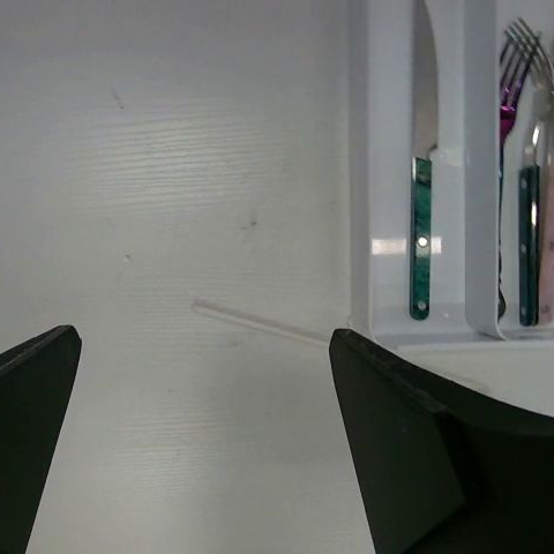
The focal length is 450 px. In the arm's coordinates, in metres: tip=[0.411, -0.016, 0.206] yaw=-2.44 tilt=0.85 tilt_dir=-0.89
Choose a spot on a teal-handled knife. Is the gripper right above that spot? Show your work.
Teal-handled knife: at (425, 51)
Going straight down, the gripper lands at: (208, 299)
Gap right in the image ~ 0.153 m
Gap up in the image ~ 0.178 m
Image right, in the arm's axes = (cos(yaw), sin(yaw)) = (cos(-2.44), sin(-2.44)) = (-0.764, -0.645)
Image up, in the arm's axes = (-sin(yaw), cos(yaw)) = (0.645, -0.764)
Move = gap right * image right + gap up * image up = 0.153 * (-0.764, -0.645) + 0.178 * (0.645, -0.764) = (-0.002, -0.235) m
Goal = tip + move = (0.411, -0.016) + (-0.002, -0.235) = (0.409, -0.251) m
Distance to move = sqrt((-0.002)**2 + (-0.235)**2) = 0.235 m
Lined up (within 0.02 m)? 0.235 >= 0.02, so no
